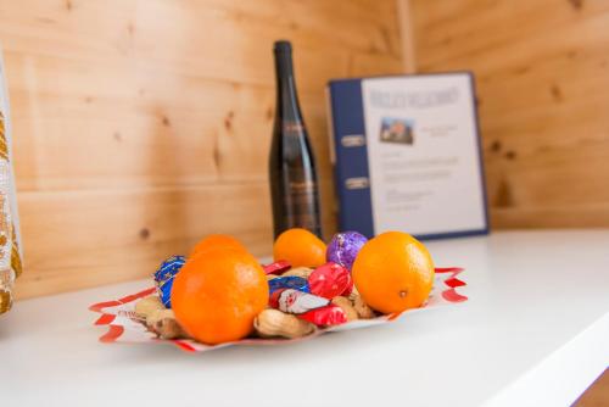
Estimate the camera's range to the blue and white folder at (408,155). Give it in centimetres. 131.6
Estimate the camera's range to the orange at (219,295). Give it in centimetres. 66.2
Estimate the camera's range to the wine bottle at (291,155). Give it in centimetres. 117.0
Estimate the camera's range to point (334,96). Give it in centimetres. 128.3
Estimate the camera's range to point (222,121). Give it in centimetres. 123.4
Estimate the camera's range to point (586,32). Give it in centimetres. 129.3
